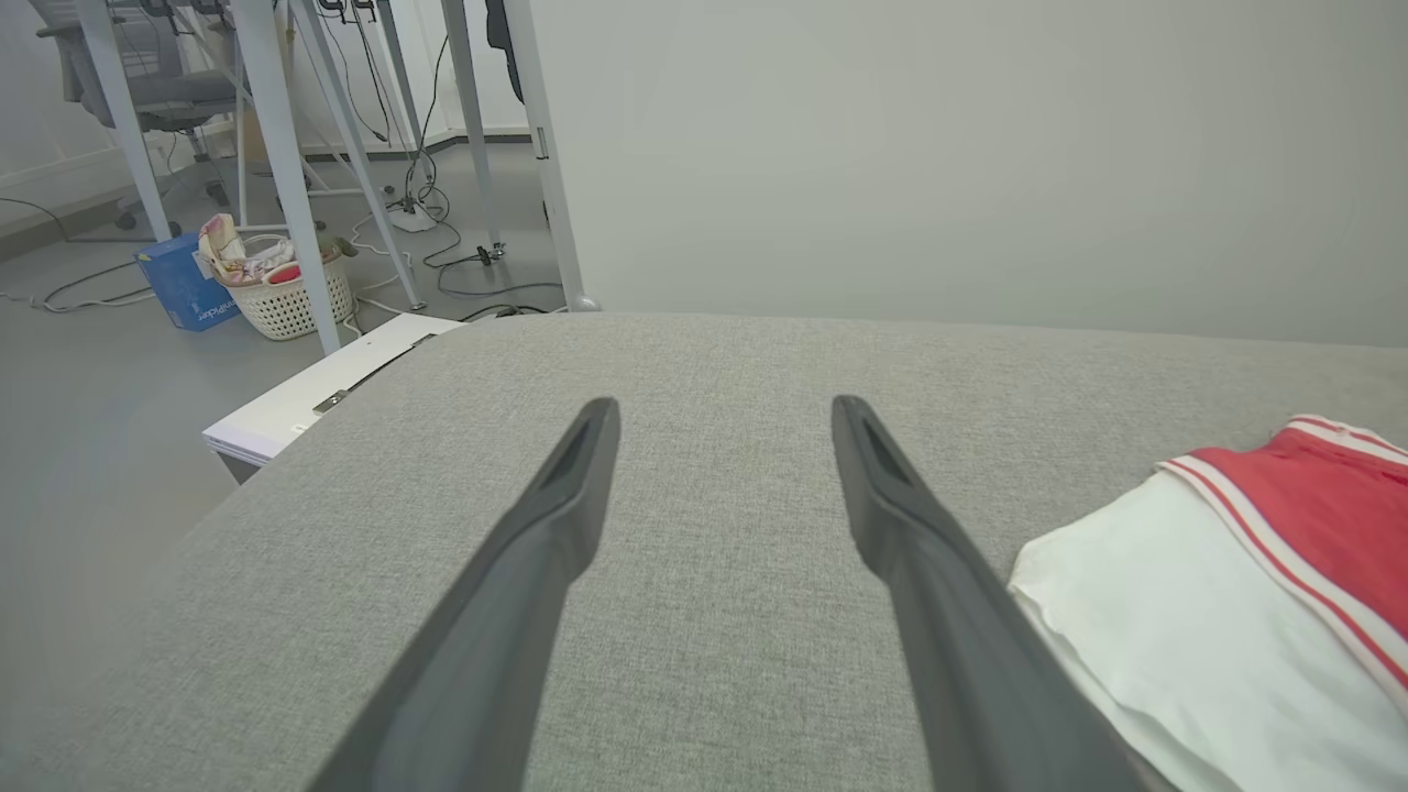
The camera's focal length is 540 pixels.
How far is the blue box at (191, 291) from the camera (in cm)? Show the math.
Actual size ≈ 20.6 cm
Endpoints: (164, 242), (210, 325)
Size in the image = √((210 − 164)² + (325 − 242)²) = 95 px
Depth = focal length × actual size ÷ size in the image = 540 × 20.6 ÷ 95 = 117.1 cm
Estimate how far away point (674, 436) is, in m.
0.286
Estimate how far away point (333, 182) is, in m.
2.384
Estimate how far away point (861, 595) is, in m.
0.203
